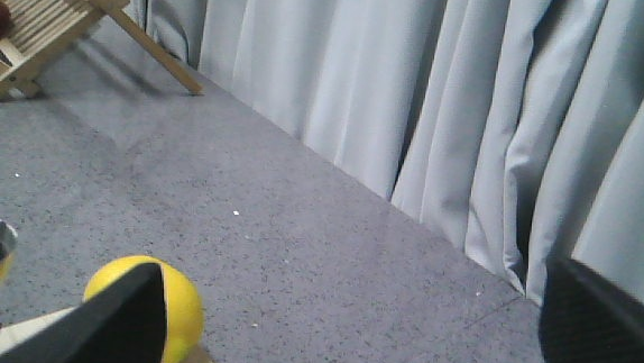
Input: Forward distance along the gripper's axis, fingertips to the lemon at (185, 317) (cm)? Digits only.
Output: 18.7
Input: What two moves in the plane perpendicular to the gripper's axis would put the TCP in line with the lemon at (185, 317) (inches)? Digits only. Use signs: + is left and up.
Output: [+4.2, -5.8]
